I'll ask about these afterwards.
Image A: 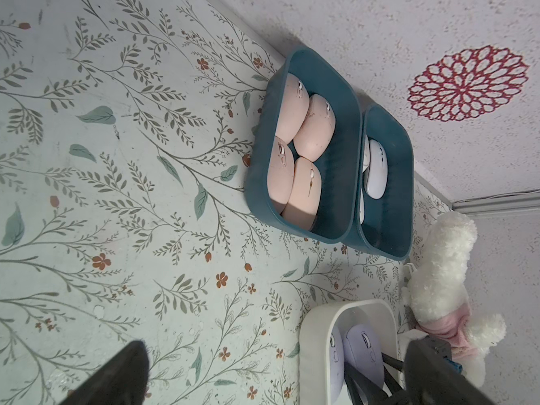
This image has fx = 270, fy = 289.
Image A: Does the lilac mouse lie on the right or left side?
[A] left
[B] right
B

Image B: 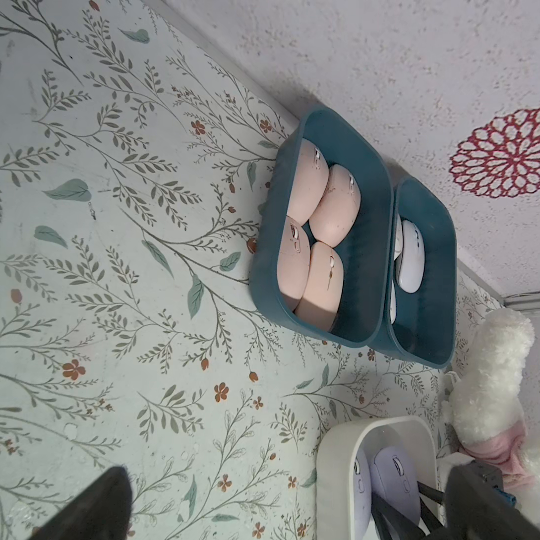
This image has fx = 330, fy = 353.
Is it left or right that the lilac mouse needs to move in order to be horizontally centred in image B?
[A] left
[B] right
A

